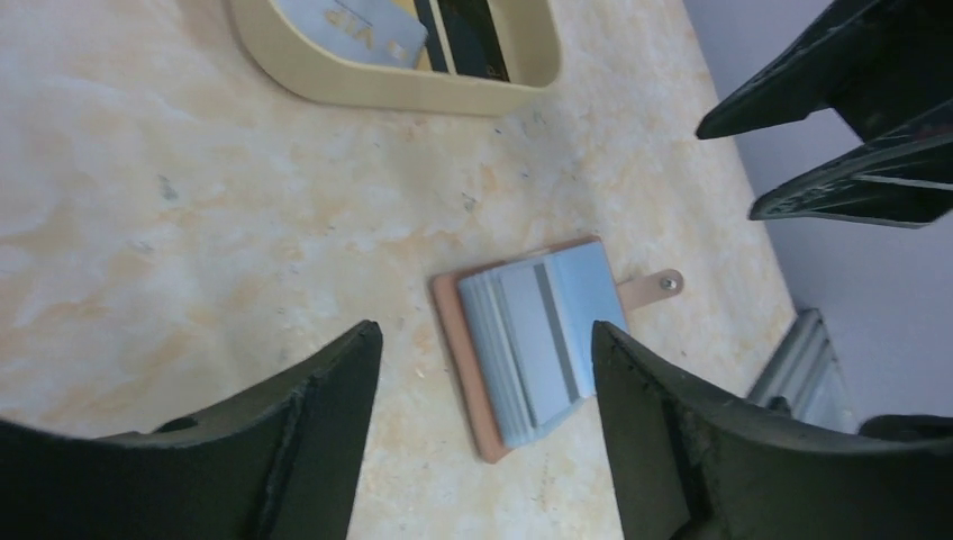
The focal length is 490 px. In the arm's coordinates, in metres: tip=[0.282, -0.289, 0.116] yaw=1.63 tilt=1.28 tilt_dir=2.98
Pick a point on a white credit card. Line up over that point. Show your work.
White credit card: pixel (365, 30)
Going straight down, the gripper lands at: (354, 369)
Gap right in the image ≈ -0.021 m, ignoring height (the point only appears right of the landing spot because of the viewpoint)
Gap up in the image ≈ 0.169 m
Image right, in the arm's axes = (cos(yaw), sin(yaw)) = (cos(1.63), sin(1.63)) = (-0.059, 0.998)
Image up, in the arm's axes = (-sin(yaw), cos(yaw)) = (-0.998, -0.059)
Move = gap right × image right + gap up × image up = -0.021 × (-0.059, 0.998) + 0.169 × (-0.998, -0.059) = (-0.167, -0.031) m
Goal = tip + move = (0.282, -0.289) + (-0.167, -0.031) = (0.115, -0.320) m
Distance to move = √((-0.167)² + (-0.031)²) = 0.170 m
Lined up before moving (within 0.02 m)? 0.170 ≥ 0.02, so no
